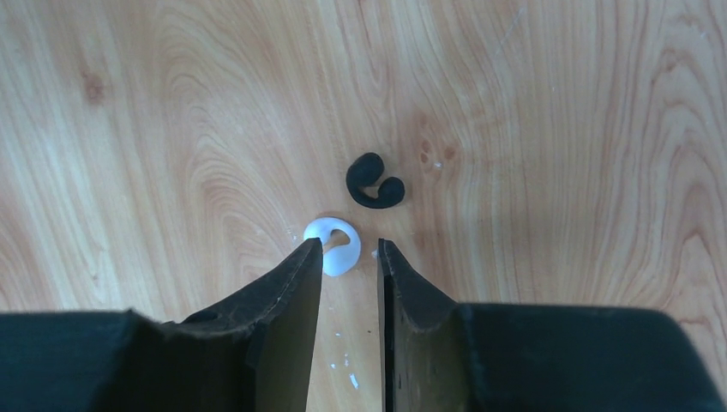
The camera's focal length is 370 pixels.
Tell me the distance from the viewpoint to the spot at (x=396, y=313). Roughly 7.7 cm.
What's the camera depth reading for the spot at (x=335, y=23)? Roughly 16.2 cm.
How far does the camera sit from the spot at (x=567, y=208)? Roughly 16.2 cm.
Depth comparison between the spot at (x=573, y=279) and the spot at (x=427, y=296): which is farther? The spot at (x=573, y=279).
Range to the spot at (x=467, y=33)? Roughly 15.5 cm.
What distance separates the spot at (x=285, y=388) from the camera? Roughly 8.3 cm.
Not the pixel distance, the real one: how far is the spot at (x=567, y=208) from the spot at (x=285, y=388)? Roughly 14.0 cm.
